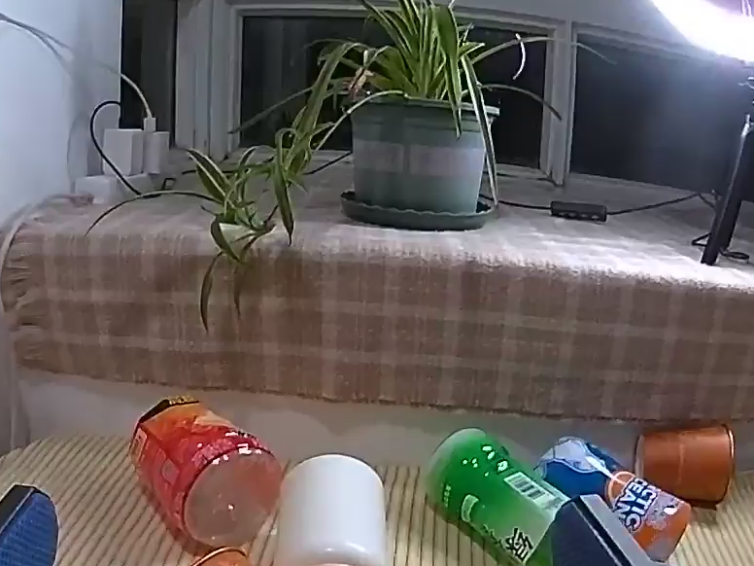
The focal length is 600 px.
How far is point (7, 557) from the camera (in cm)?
8.7
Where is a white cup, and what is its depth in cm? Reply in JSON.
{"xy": [331, 529], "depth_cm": 34.2}
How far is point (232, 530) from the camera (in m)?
0.411
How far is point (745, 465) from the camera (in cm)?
46.8
